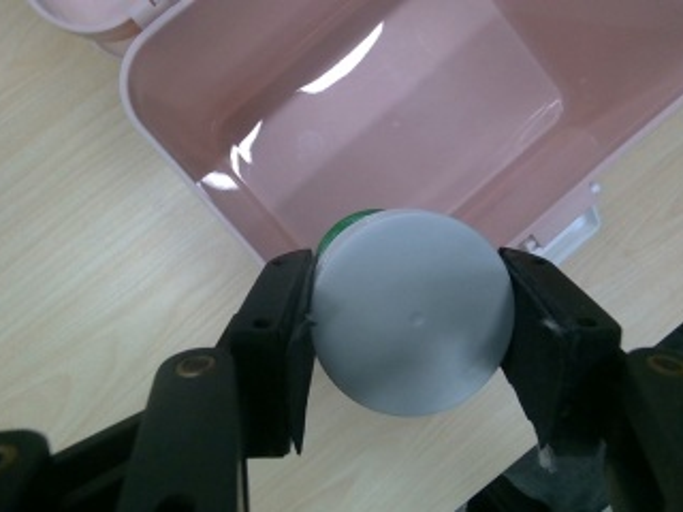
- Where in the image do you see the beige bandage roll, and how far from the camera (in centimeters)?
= Beige bandage roll not found
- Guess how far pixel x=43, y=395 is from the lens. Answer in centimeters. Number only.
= 31.2
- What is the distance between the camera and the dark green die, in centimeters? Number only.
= Not in frame
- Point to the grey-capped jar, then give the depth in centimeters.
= x=410, y=310, 9.0cm
